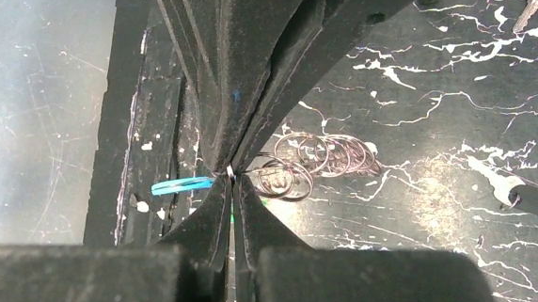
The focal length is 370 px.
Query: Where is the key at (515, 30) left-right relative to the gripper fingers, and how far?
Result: Right by 259 mm
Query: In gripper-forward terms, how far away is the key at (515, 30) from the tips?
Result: 212 mm
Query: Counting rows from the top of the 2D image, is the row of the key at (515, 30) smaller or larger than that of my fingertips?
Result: Smaller
